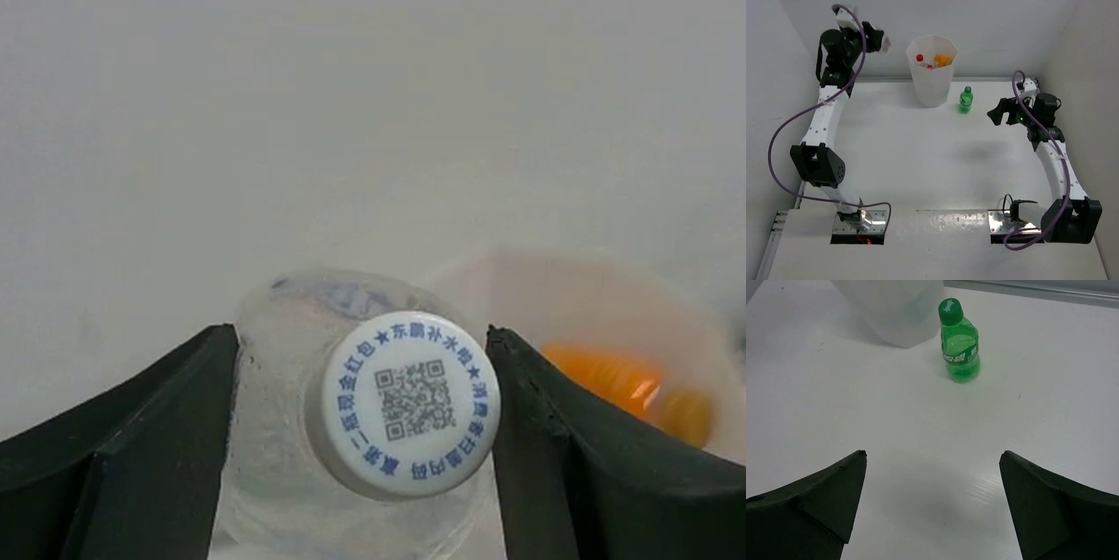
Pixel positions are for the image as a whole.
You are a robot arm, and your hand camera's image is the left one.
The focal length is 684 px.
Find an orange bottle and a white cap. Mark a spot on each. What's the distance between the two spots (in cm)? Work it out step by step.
Orange bottle: at (632, 385), depth ~ 44.2 cm
White cap: at (411, 400), depth ~ 10.7 cm
Offset across the image ~ 16.7 cm
Depth offset = 44.2 - 10.7 = 33.5 cm
Total distance = sqrt(offset across the image**2 + depth offset**2) = sqrt(16.7**2 + 33.5**2) = 37.4 cm
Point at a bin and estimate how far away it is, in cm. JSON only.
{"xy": [588, 298], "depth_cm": 49.3}
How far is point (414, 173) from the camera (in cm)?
50.7
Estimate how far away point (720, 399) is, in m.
0.416
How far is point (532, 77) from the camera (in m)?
0.490
